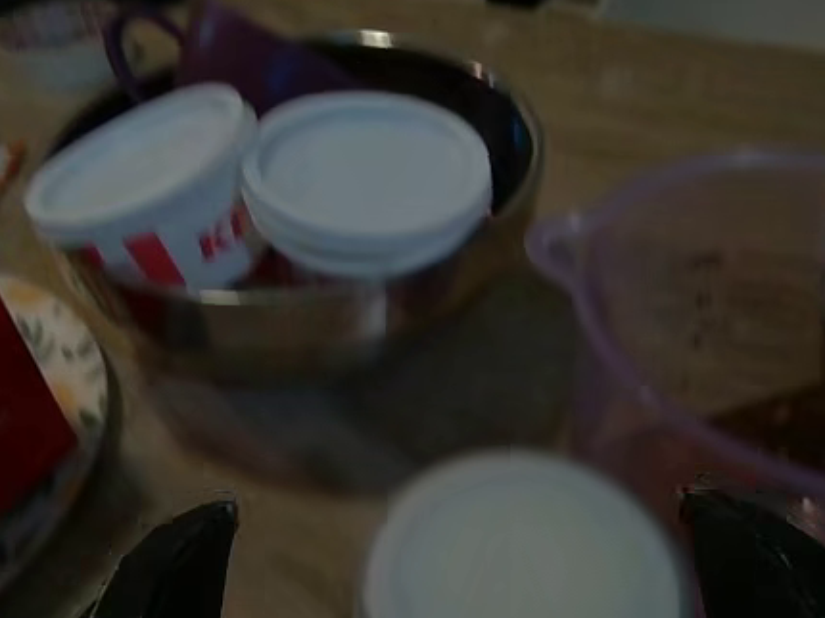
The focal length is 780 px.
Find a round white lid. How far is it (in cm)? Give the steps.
Location: (359, 169)
Opposite edges: (244, 172), (490, 172)
Size in the image = 490 - 244 = 246 px
True size: about 8.7 cm
Depth = focal length * true size / size in the image = 780 * 8.7 / 246 = 27.6 cm
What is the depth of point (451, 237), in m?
0.263
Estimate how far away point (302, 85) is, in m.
0.323
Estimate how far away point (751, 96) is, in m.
0.475
